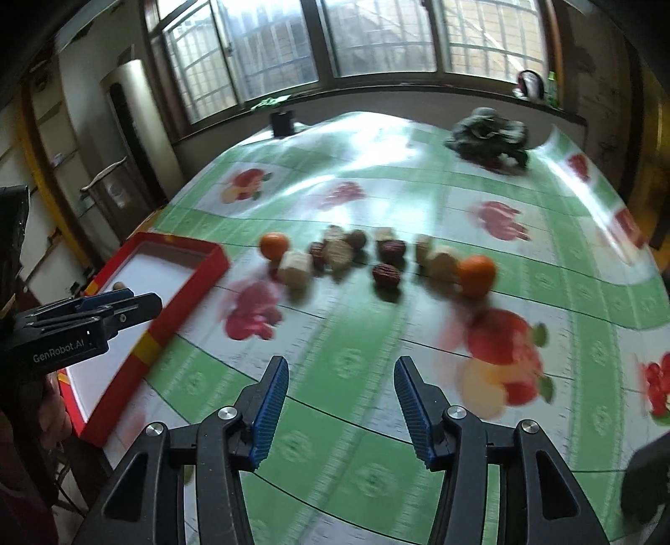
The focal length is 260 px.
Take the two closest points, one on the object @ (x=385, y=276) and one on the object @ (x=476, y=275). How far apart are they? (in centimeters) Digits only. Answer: 4.7
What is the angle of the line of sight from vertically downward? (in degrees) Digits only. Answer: 48
